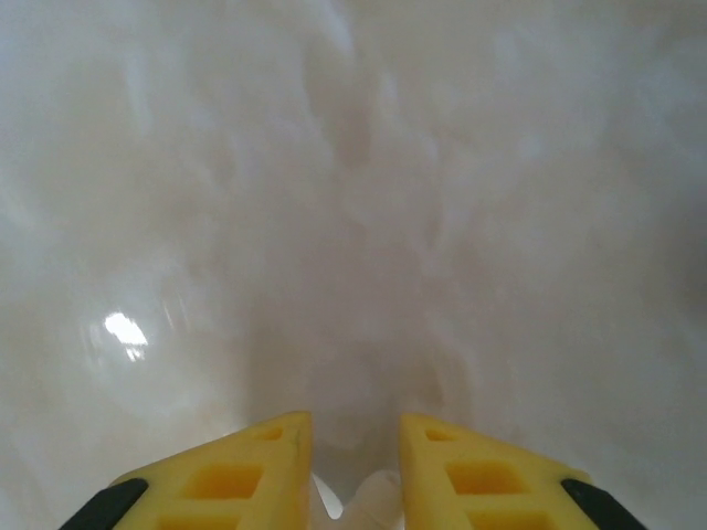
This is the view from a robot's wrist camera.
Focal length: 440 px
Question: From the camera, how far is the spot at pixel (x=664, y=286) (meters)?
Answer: The depth is 0.092 m.

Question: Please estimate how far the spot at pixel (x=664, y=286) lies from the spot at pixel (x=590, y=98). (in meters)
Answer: approx 0.043 m

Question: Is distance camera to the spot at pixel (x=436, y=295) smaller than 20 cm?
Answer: Yes

